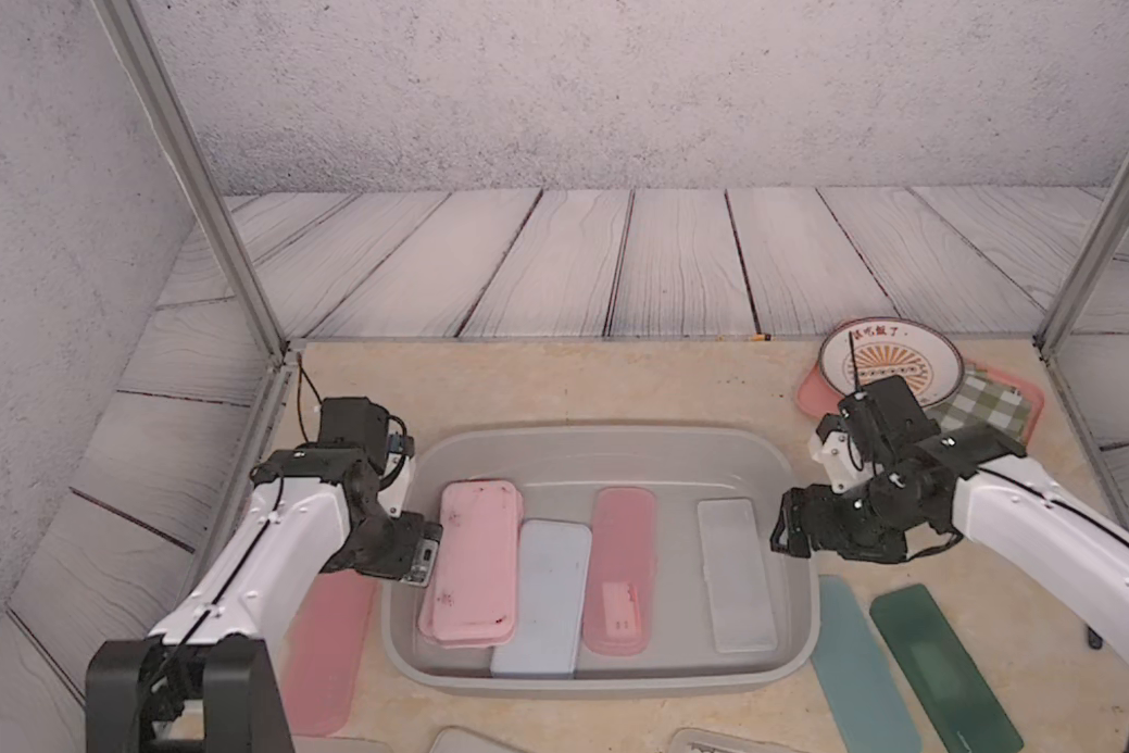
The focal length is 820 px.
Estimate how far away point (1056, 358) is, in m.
1.264
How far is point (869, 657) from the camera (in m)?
0.914
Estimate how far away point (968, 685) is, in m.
0.880
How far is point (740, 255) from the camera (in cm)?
115.9
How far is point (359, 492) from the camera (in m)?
0.651
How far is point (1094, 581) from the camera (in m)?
0.511
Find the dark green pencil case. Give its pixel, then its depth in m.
(978, 733), 0.839 m
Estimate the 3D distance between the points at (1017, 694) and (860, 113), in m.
0.696
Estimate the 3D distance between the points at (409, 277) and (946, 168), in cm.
74.5
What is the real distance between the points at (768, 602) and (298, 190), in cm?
79.1
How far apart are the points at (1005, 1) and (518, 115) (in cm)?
56.3
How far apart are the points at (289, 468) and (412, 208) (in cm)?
56.0
